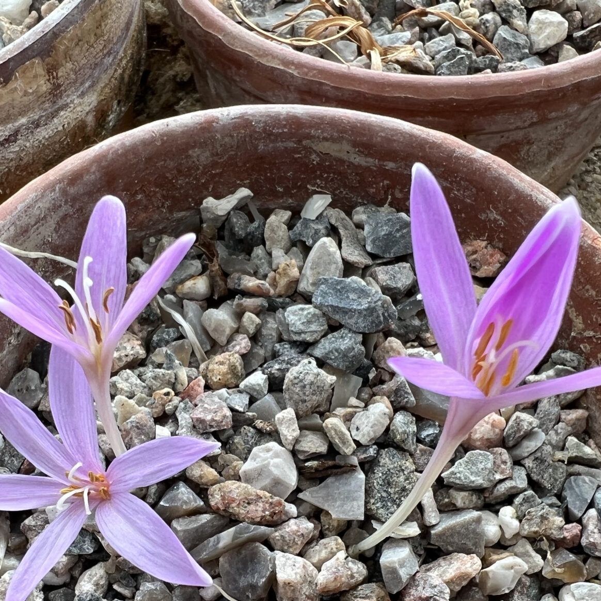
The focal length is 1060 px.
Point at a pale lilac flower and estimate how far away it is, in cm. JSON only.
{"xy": [492, 326], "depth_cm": 20.6}
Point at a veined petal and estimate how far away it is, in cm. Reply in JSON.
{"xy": [441, 269], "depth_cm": 21.4}
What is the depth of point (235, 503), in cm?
27.1
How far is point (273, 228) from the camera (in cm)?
33.0
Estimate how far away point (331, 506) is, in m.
0.277
